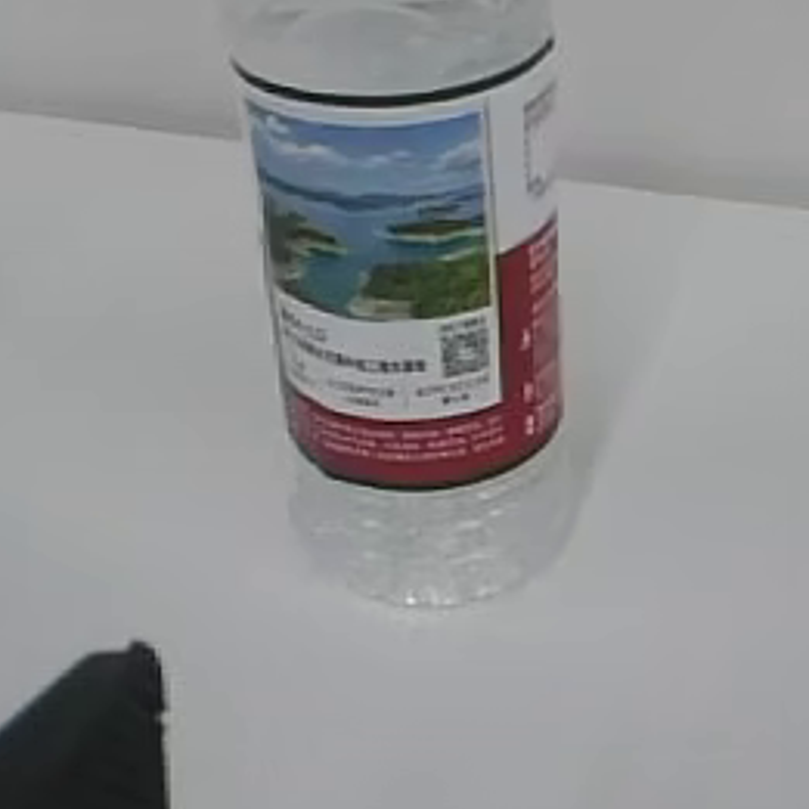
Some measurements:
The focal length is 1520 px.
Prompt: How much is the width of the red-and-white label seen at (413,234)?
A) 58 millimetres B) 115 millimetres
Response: A

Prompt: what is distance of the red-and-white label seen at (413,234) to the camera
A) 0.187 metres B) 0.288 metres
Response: B

